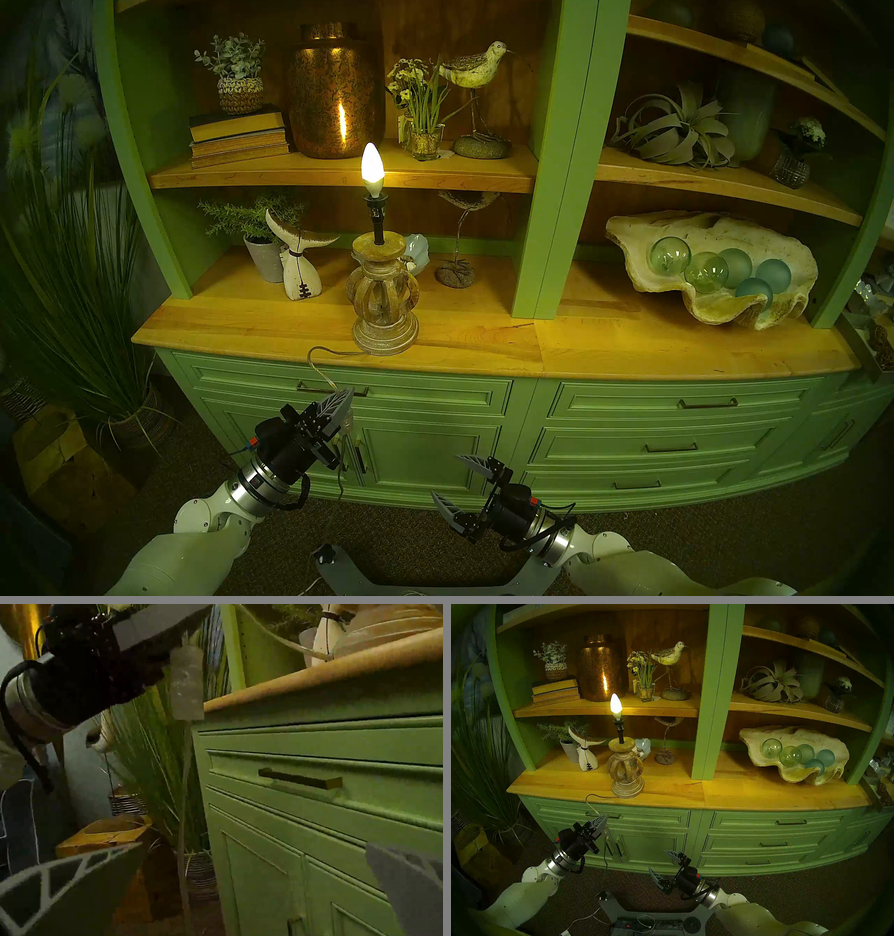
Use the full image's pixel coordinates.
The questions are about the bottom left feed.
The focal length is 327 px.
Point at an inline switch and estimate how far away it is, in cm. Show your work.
Pixel: (187, 682)
Opposite edges: (185, 638), (186, 721)
Size in the image = √((186 − 185)² + (721 − 638)²) = 83 px
Real size ≈ 7.1 cm
Distance = focal length × real size / size in the image = 327 × 7.1 / 83 = 28.0 cm
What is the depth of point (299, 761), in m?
0.424
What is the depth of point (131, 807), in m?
1.609
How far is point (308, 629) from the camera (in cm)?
66.6
